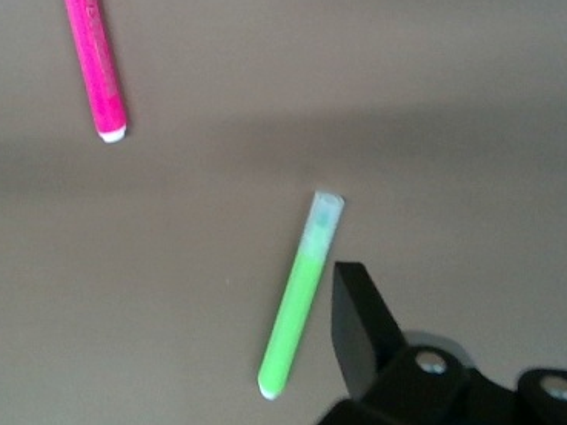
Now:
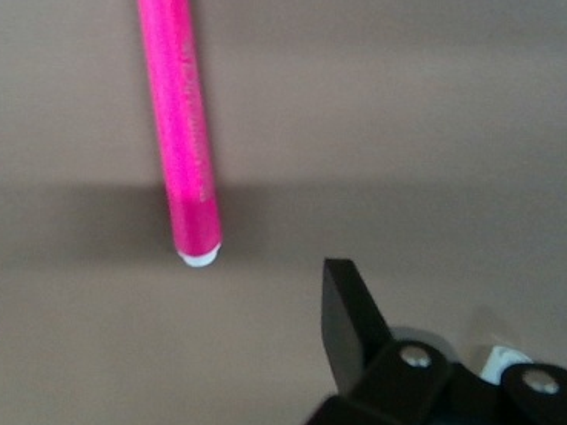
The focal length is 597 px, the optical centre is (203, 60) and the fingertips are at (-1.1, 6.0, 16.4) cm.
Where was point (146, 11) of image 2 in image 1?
out of view
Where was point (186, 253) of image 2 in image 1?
[102, 132]
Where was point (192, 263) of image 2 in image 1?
[109, 138]
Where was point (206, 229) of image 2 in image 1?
[113, 115]
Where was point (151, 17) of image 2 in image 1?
out of view
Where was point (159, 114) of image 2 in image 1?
[76, 43]
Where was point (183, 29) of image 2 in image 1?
out of view
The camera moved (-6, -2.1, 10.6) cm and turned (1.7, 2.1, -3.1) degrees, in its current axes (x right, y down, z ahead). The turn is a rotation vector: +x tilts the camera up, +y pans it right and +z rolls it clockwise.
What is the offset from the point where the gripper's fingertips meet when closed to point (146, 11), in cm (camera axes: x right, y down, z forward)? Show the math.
Same point in image 1: out of view, so can't triangulate
Estimated depth ≈ 18.4 cm
Right of the camera = (x - centre x) · depth / focal length = (146 - 203) · 18.4 / 597 = -1.8 cm
Down from the camera = (y - centre y) · depth / focal length = (11 - 60) · 18.4 / 597 = -1.5 cm
Offset = (right, down, depth) - fingertips = (-1.8, -1.5, 18.4) - (-1.1, 6.0, 16.4) = (-0.7, -7.5, 2.0) cm
Between the fingers? no
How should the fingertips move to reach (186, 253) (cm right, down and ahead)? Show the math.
Same point in image 1: (102, 132)
Lens distortion: small
Without the rotation = (102, 132) rotated by (-1.7, -2.1, 3.1) degrees = (75, 144)
Parallax in x = 75 - 186 = -111 px
Pixels from centre = 75 - 203 = -128 px
Depth = (focal length · move right - pixels from centre · move ahead) / parallax = (597 · (-6) - (-128) · 10.6) / (-111) = (-3582 - (-1356.8)) / (-111) = -2225.2 / (-111) = 20.0 cm
Right of the camera = (x - centre x) · depth / focal length = (186 - 203) · 20.0 / 597 = -0.6 cm
Down from the camera = (y - centre y) · depth / focal length = (253 - 60) · 20.0 / 597 = 6.5 cm
Offset = (right, down, depth) - fingertips = (-0.6, 6.5, 20.0) - (-1.1, 6.0, 16.4) = (0.5, 0.5, 3.6) cm
Between the fingers? no
